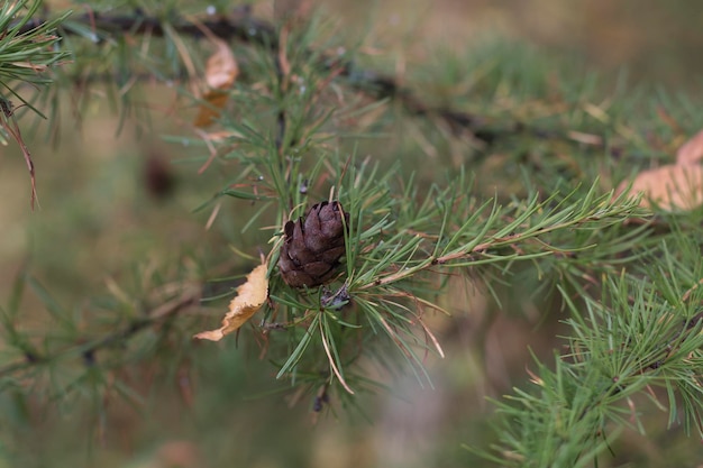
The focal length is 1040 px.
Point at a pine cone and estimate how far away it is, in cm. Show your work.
Location: (313, 246)
Edge pixels: (293, 286), (336, 201)
Apparent size = sqrt((336 - 293)**2 + (286 - 201)**2) = 95 px
True size ~ 2.6 cm
Distance = focal length * true size / apparent size = 1040 * 2.6 / 95 = 28.5 cm
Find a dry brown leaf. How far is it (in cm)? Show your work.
Location: (217, 82)
Edge pixels: (206, 126), (227, 44)
Apparent size = sqrt((227 - 206)**2 + (126 - 44)**2) = 85 px
True size ~ 3.0 cm
Distance = focal length * true size / apparent size = 1040 * 3.0 / 85 = 36.7 cm
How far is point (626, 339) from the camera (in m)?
0.28
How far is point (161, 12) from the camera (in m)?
0.36
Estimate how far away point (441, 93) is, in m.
0.44
